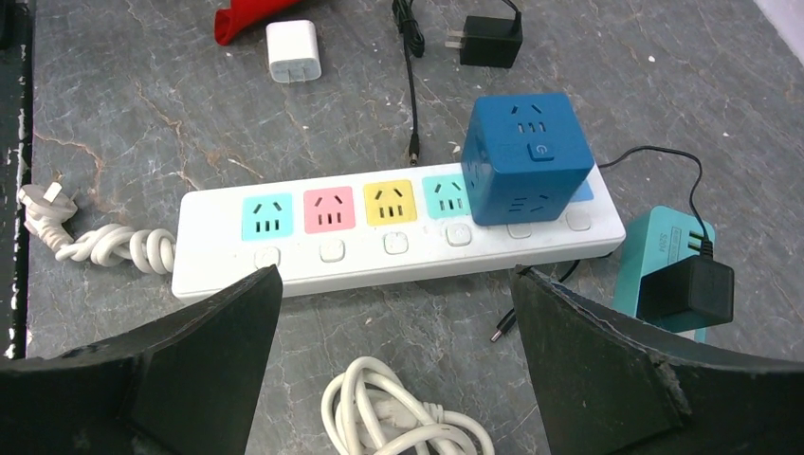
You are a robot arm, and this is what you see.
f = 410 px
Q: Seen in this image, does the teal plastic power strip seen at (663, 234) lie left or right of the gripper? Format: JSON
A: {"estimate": "right"}
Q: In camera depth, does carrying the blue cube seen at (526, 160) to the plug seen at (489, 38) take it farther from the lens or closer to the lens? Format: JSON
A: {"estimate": "farther"}
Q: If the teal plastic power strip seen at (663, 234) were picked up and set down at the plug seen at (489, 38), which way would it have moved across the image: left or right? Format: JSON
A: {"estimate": "left"}
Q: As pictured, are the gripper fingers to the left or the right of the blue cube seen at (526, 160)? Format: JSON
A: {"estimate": "left"}
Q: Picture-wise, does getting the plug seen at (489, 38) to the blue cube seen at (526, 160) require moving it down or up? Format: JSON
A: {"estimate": "down"}
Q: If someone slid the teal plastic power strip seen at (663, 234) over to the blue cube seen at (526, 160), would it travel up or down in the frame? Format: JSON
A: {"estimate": "up"}
